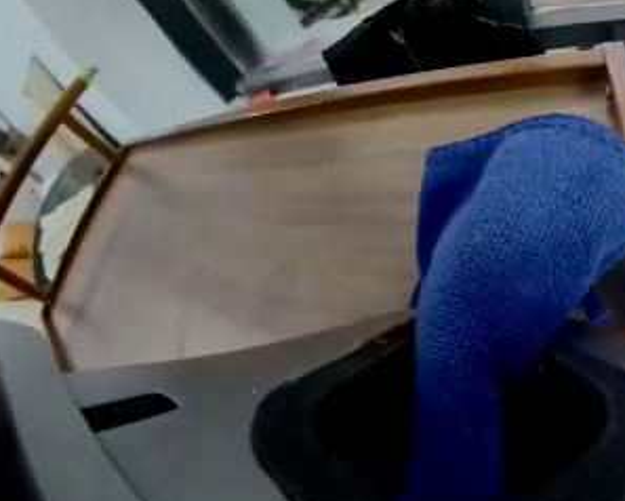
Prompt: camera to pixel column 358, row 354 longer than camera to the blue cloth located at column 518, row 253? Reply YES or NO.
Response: YES

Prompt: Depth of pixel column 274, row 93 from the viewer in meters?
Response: 0.969 metres

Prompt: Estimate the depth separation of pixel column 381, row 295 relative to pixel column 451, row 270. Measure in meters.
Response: 0.075 metres

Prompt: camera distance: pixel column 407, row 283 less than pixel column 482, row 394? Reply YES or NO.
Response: NO

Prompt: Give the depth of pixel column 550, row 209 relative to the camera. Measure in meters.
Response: 0.054 metres

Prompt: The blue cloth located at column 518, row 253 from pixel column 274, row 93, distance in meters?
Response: 1.042 metres

